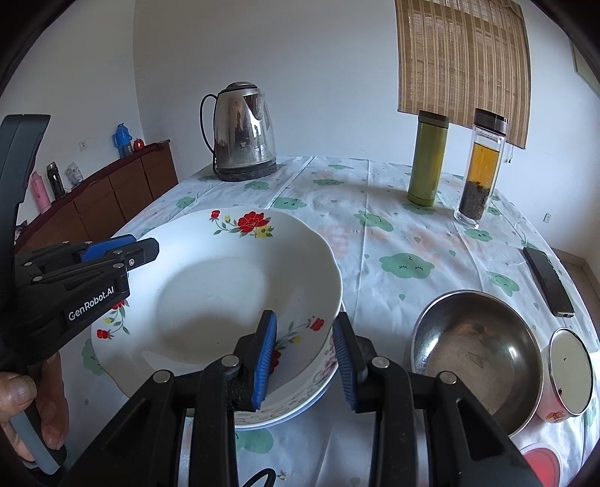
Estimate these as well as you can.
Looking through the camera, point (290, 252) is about 17 cm away.
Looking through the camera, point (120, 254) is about 11 cm away.
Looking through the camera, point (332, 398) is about 16 cm away.
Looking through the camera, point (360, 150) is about 156 cm away.
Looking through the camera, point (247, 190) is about 47 cm away.
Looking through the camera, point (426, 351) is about 15 cm away.
